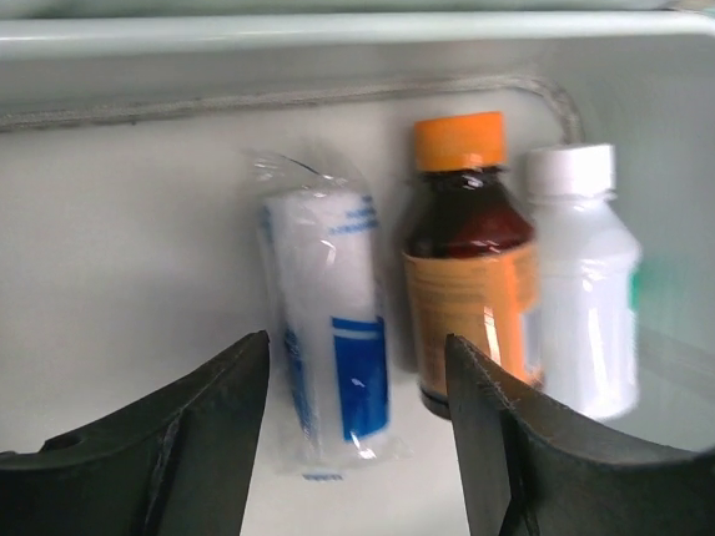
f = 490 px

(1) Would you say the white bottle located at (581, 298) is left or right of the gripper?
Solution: right
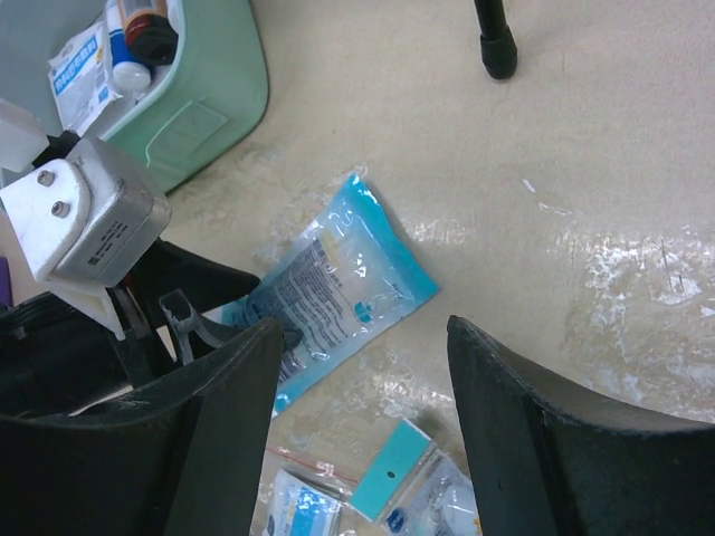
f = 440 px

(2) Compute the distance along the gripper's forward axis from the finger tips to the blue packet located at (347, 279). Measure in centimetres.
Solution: 10.4 centimeters
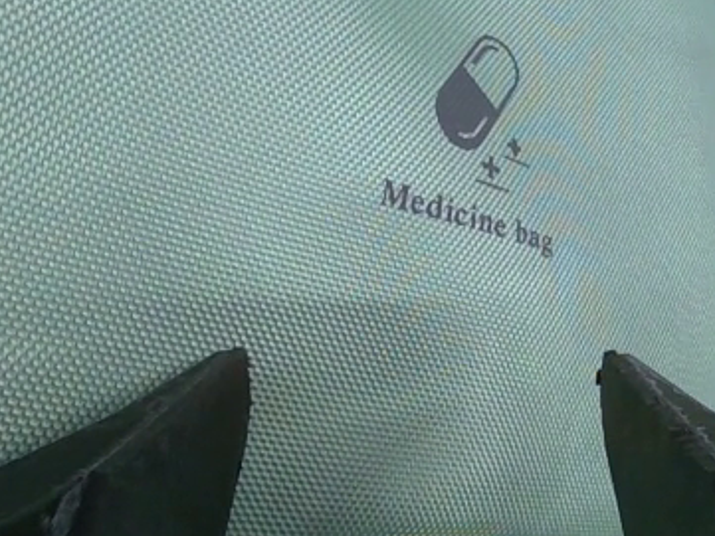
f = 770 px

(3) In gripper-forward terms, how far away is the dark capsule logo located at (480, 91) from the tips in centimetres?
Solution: 8.0 centimeters
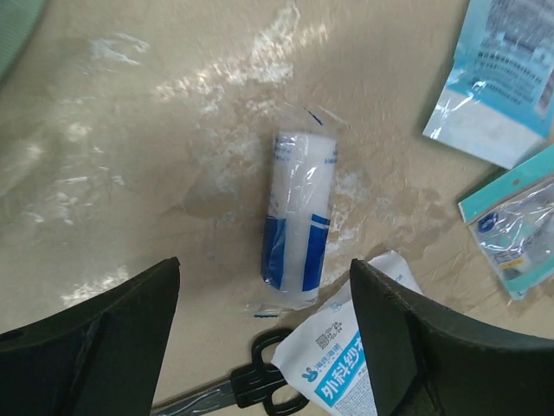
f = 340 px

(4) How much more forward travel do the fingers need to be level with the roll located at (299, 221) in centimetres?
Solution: 2.1 centimeters
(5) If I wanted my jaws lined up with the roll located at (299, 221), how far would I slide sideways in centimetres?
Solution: right: 1.6 centimeters
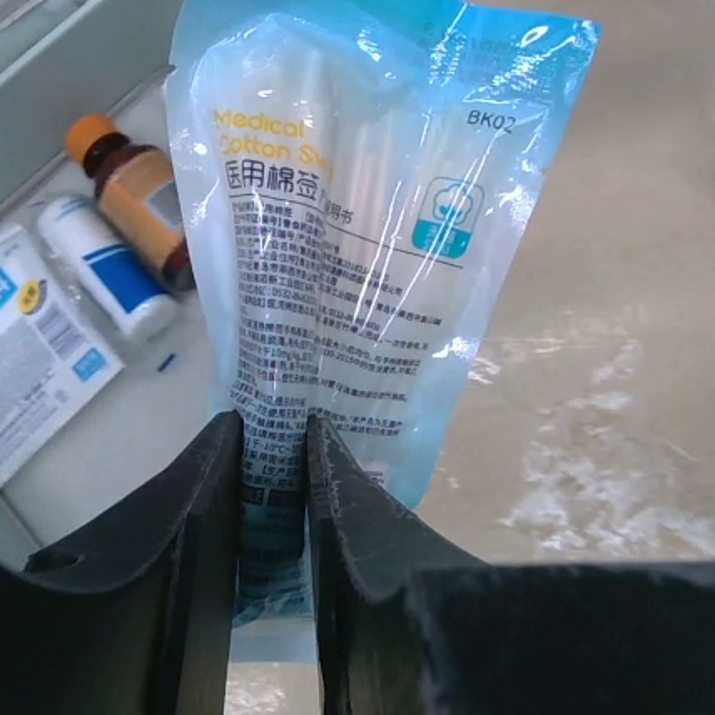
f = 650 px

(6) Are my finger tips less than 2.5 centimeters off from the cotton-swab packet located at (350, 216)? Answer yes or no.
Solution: no
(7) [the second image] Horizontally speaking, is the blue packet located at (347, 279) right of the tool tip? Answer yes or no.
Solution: no
